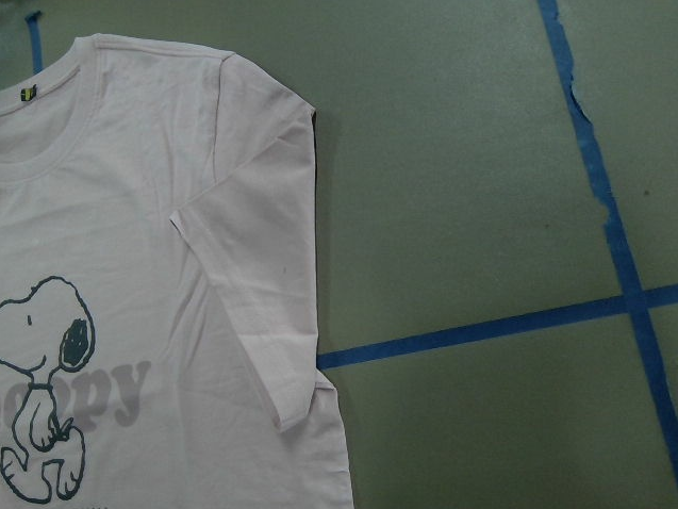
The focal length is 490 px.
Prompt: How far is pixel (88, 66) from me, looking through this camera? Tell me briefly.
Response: Depth: 41.1cm.

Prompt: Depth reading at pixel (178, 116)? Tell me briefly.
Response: About 37.9cm.

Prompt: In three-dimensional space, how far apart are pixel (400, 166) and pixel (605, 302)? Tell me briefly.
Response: Straight line: 14.5cm.

